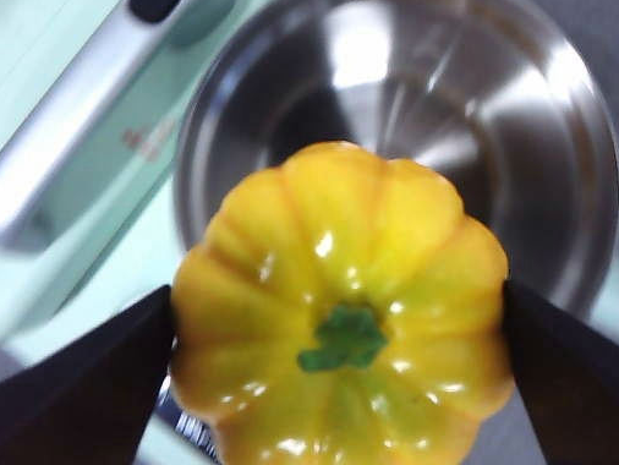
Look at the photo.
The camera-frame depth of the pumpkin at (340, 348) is 95 mm.
